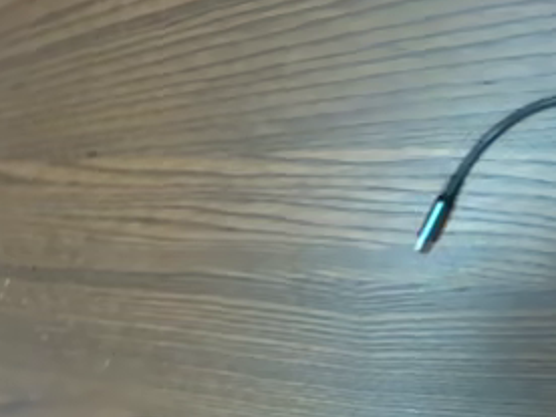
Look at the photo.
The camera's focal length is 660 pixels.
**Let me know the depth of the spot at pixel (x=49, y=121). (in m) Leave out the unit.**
0.444

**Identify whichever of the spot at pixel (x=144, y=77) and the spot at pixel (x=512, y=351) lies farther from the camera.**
spot at pixel (x=144, y=77)

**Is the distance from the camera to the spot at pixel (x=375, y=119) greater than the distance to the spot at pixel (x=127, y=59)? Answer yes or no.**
No

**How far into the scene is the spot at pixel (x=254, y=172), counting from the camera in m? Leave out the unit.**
0.387

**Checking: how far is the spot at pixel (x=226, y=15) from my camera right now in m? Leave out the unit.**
0.395

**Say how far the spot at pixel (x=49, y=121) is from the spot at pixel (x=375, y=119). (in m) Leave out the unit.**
0.226

